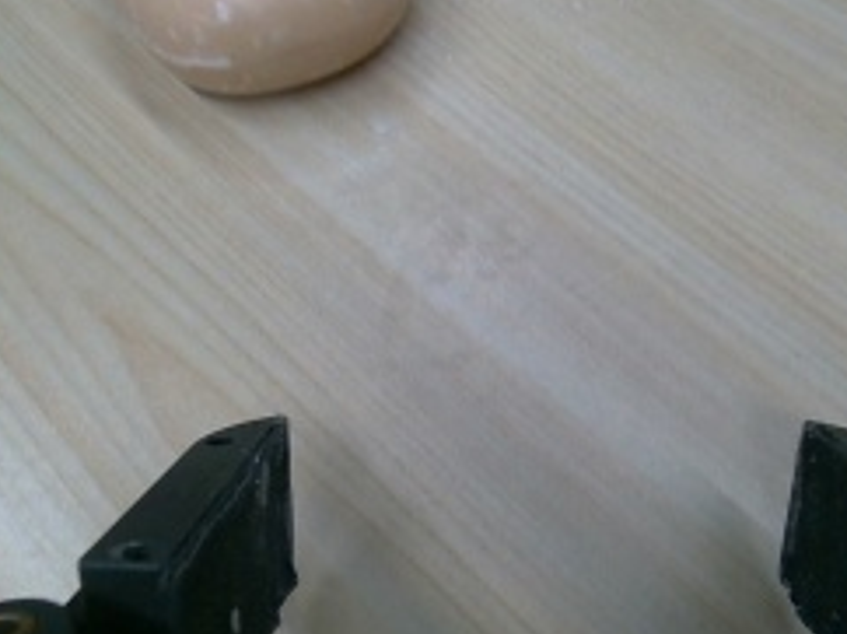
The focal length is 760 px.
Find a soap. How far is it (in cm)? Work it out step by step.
Location: (239, 40)
Opposite edges: (145, 42), (386, 42)
Span in pixels = 386 - 145 = 241 px
Physical span: about 4.2 cm
Distance from the camera = focal length * physical span / span in pixels = 760 * 4.2 / 241 = 13.2 cm
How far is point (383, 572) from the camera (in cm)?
11.2
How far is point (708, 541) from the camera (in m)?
0.113
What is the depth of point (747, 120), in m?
0.139
